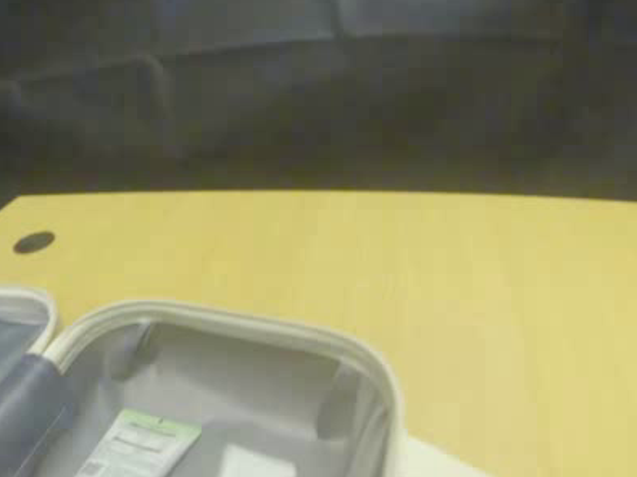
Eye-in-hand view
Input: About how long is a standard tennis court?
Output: About 23.8 metres
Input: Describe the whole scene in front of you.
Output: An open case with a grey lining sits on a yellowish wooden table, with a green and white packet and another pale item inside it. The table has a dark round spot near its left corner, and dark fabric-like material fills the background.
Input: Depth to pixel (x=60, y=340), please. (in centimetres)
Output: 29.3 cm
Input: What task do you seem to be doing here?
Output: I seem to be packing items into an open case on a table, or taking them out.
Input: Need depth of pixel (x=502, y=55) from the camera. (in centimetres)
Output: 63.1 cm
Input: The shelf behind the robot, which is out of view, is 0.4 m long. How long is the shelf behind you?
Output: The shelf behind me is 0.4 m long.
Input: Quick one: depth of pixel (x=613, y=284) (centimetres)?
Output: 43.8 cm
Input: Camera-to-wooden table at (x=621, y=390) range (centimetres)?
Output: 31.9 cm
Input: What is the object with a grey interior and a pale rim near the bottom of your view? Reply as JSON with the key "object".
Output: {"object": "open suitcase"}
